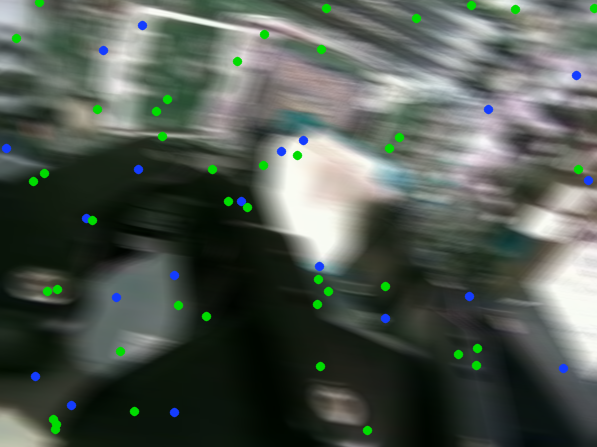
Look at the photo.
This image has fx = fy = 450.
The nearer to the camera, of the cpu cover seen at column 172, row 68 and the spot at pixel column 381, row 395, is the spot at pixel column 381, row 395.
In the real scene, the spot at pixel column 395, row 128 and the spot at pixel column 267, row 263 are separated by 19.1 centimetres, point to point.
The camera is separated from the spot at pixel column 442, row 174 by 25.9 centimetres.
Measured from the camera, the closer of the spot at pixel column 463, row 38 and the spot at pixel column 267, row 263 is the spot at pixel column 267, row 263.
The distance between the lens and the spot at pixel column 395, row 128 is 25.2 centimetres.
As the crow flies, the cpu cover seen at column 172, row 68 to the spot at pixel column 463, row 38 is 15.1 centimetres.
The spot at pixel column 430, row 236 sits 29.4 centimetres from the camera.
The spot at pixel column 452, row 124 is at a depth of 24.9 centimetres.
